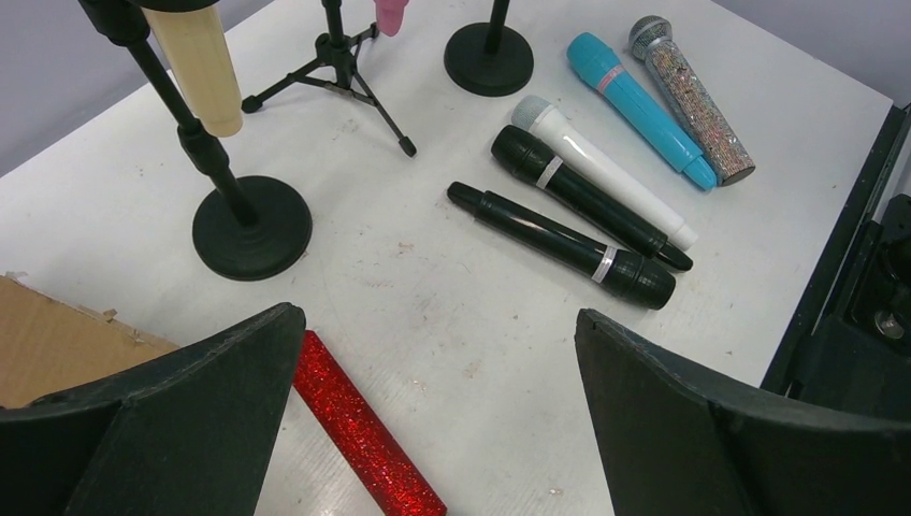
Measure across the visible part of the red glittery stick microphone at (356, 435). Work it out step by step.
Actual span ~ 3.6 cm
Opposite edges: (339, 449), (378, 420)
Apparent span = sqrt((378 - 339)**2 + (449 - 420)**2) = 49 px
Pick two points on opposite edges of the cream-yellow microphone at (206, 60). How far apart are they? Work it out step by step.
Actual span ~ 3.1 cm
Opposite edges: (175, 76), (227, 51)
Apparent span = sqrt((227 - 175)**2 + (76 - 51)**2) = 58 px
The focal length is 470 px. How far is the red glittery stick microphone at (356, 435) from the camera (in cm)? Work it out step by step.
Depth = focal length * actual span / apparent span = 470 * 3.6 / 49 = 34.5 cm
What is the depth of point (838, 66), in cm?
65.7
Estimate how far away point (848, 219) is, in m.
0.527
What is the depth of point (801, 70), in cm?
61.9
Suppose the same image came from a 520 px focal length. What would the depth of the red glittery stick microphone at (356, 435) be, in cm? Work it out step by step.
Depth = focal length * actual span / apparent span = 520 * 3.6 / 49 = 38.2 cm
